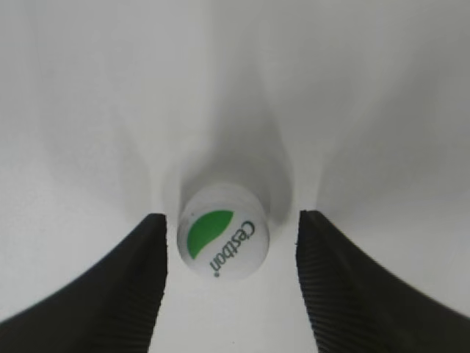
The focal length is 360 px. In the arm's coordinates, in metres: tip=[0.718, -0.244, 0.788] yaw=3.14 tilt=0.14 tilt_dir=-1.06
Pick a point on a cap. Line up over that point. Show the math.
Cap: pixel (222, 241)
Spot straight below the gripper: (233, 239)
Offset right in the image ~ -0.003 m
Offset up in the image ~ 0.001 m
Image right, in the arm's axes = (cos(yaw), sin(yaw)) = (cos(3.14), sin(3.14)) = (-1.000, 0.002)
Image up, in the arm's axes = (-sin(yaw), cos(yaw)) = (-0.002, -1.000)
Move = offset right * image right + offset up * image up = -0.003 * (-1.000, 0.002) + 0.001 * (-0.002, -1.000) = (0.003, -0.001) m
Goal = tip + move = (0.718, -0.244) + (0.003, -0.001) = (0.721, -0.245) m
Distance to move = sqrt(0.003**2 + (-0.001)**2) = 0.003 m
Already lined up (within 0.02 m)? 0.003 < 0.02, so yes
